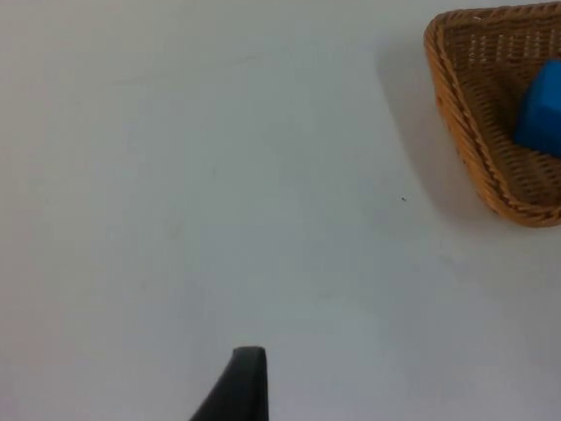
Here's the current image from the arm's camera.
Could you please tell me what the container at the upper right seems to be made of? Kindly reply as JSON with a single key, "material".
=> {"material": "wicker"}
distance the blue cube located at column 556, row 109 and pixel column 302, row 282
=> 9.1in
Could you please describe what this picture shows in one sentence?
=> A pale, mostly bare surface is seen from above, with a brown woven basket holding a blue block-like object partly in view at the upper right and a black gripper tip at the bottom edge.
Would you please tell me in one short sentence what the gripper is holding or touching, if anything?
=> The gripper doesn't appear to be holding or touching anything.
